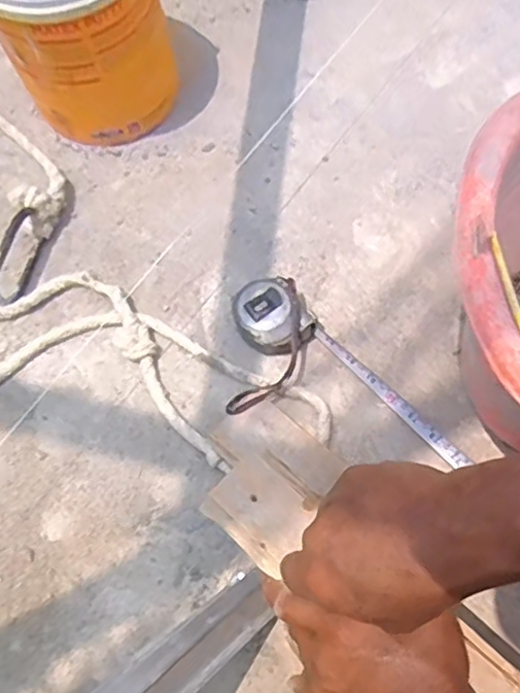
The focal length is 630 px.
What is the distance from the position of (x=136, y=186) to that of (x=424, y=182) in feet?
0.931

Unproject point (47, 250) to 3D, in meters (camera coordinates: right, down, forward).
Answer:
(-0.197, -0.085, 0.648)

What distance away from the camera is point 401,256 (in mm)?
615

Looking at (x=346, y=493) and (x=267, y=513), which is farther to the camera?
(x=267, y=513)

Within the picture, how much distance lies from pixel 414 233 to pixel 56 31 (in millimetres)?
344

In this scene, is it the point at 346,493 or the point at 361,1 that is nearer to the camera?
the point at 346,493

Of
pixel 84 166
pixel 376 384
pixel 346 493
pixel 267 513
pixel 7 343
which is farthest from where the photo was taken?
pixel 84 166

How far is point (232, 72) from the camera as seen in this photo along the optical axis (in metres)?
0.723

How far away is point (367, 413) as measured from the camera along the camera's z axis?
21.70 inches

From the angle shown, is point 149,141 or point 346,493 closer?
point 346,493

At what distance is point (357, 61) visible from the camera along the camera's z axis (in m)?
0.711

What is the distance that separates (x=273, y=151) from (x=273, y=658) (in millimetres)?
481

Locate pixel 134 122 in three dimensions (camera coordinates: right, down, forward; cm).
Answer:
(-11.8, -21.3, 68.1)

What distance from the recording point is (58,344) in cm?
61.5

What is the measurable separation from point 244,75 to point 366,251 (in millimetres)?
241

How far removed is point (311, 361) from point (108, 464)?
7.93 inches

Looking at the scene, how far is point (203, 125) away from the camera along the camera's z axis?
0.699 meters

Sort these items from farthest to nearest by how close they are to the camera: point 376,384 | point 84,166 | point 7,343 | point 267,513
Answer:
point 84,166
point 7,343
point 376,384
point 267,513

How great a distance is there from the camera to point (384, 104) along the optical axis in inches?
27.02

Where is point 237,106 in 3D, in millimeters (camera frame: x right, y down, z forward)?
(-19, -239, 702)

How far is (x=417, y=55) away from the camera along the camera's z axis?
705 mm

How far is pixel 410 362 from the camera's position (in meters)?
0.570

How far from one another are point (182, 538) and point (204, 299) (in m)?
0.224
